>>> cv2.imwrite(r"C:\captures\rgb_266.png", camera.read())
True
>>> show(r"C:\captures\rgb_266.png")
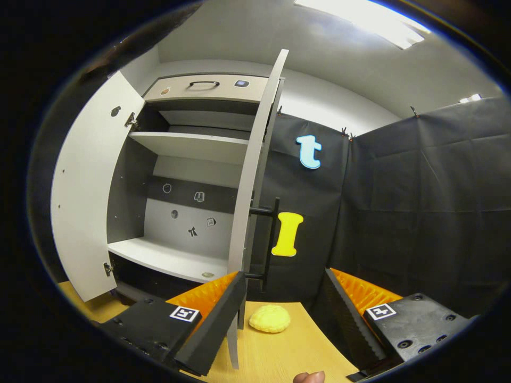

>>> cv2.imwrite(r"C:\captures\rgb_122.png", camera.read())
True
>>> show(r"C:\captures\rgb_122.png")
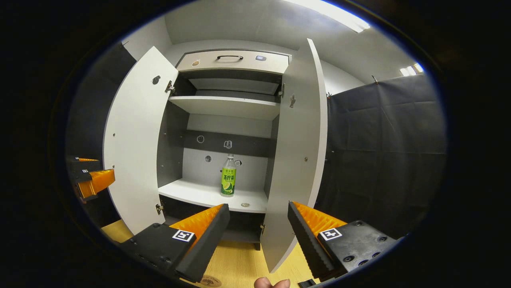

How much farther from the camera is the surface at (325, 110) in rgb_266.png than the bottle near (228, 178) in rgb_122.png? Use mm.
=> 920 millimeters.
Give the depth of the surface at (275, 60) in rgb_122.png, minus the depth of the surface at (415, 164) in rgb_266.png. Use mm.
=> -155 millimeters.
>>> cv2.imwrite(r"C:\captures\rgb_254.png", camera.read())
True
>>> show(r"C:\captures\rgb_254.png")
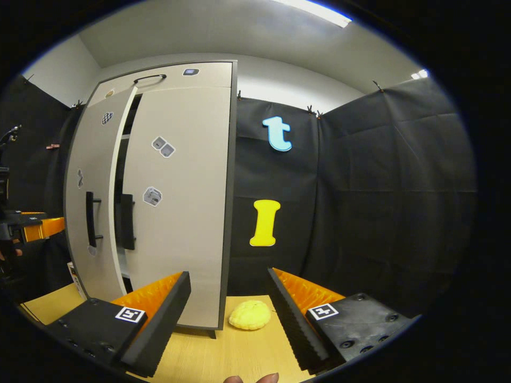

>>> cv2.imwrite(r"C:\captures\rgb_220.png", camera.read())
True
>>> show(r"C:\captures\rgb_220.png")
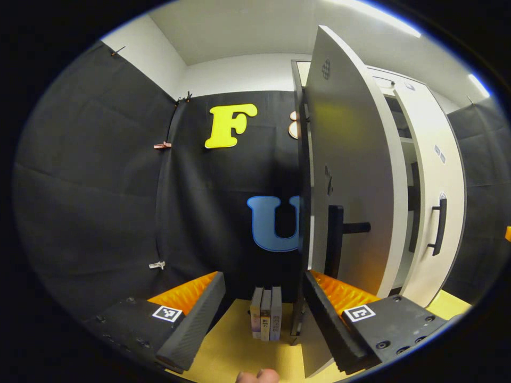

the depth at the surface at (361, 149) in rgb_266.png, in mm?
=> Around 1058 millimeters.
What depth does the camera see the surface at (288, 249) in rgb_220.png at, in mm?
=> Around 774 millimeters.
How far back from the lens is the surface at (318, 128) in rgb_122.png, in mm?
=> Around 183 millimeters.
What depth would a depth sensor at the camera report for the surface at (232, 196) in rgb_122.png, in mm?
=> Around 537 millimeters.
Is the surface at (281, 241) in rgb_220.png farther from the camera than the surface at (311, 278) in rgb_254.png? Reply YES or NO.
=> NO.
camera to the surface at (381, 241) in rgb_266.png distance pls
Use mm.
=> Around 693 millimeters.
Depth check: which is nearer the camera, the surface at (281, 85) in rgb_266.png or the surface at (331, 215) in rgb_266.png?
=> The surface at (281, 85) in rgb_266.png.
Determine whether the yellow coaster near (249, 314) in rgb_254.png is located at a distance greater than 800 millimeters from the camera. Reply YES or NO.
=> NO.
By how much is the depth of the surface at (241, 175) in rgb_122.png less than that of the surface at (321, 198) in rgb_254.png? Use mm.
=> 393 millimeters.
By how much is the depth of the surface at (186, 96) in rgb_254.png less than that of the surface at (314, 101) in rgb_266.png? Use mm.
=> 1074 millimeters.
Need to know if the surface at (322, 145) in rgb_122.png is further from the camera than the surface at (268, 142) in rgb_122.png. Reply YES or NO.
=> NO.
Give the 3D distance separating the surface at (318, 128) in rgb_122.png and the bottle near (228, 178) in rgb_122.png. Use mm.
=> Around 438 millimeters.
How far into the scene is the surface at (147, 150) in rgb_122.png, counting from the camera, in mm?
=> Around 313 millimeters.
